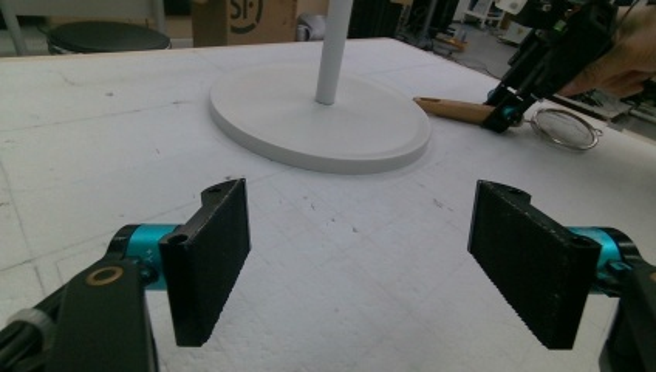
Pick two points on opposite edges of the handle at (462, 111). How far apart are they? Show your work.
Physical size: about 7.9 cm
Opposite edges: (419, 104), (487, 116)
Apparent size = sqrt((487 - 419)^2 + (116 - 104)^2) = 69 px
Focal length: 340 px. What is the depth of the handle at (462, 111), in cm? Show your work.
Depth = focal length * physical size / apparent size = 340 * 7.9 / 69 = 38.9 cm
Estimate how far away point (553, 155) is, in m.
0.37
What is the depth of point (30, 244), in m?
0.16
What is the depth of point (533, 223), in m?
0.08
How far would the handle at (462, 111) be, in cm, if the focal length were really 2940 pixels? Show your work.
Depth = focal length * physical size / apparent size = 2940 * 7.9 / 69 = 336.6 cm
